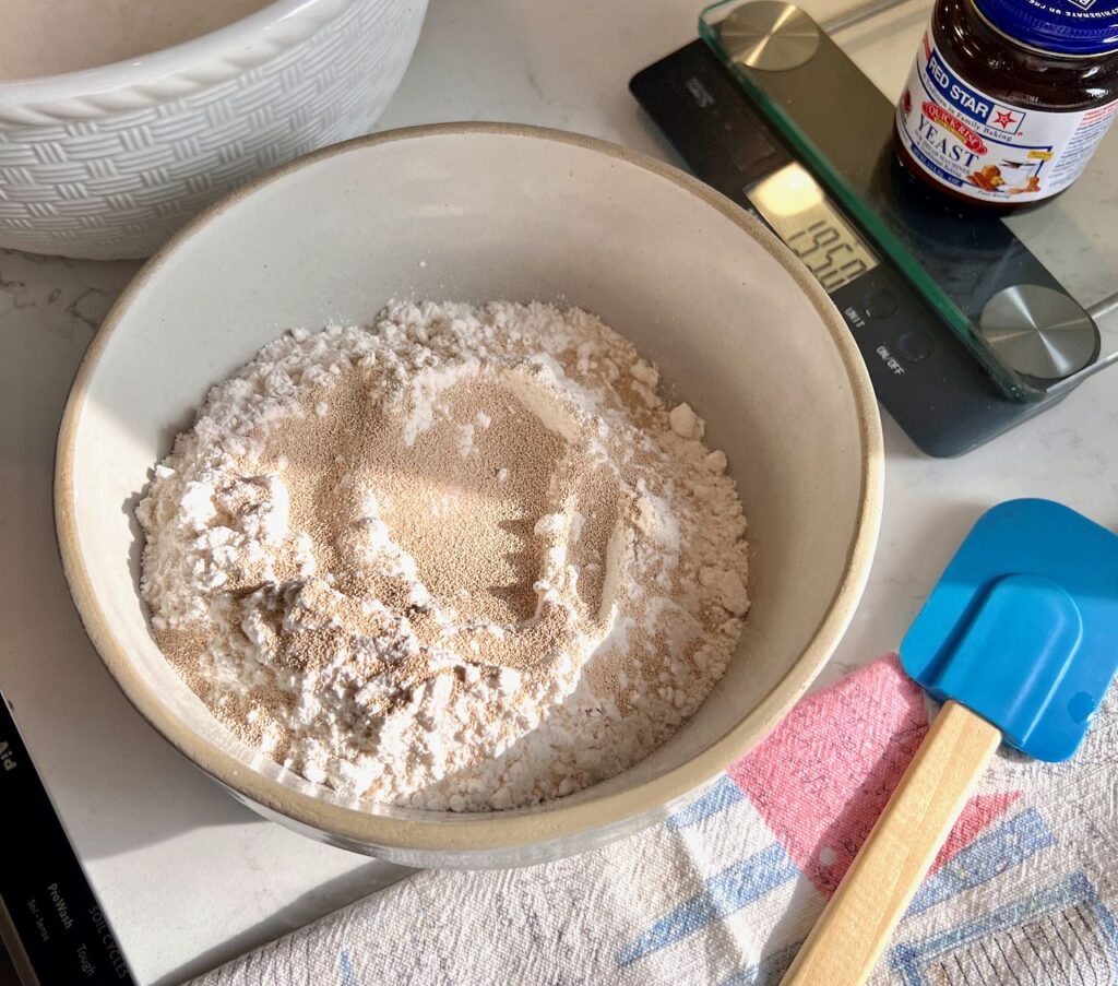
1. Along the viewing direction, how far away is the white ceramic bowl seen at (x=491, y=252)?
I'd estimate 0.517 m.
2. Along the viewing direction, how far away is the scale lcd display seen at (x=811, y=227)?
I'd estimate 0.554 m.
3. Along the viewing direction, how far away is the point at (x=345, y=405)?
I'd estimate 0.491 m.
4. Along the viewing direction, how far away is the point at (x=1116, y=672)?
I'd estimate 0.494 m.
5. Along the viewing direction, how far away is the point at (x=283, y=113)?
I'd estimate 0.477 m.
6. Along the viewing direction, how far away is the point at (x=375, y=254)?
I'd estimate 0.513 m.
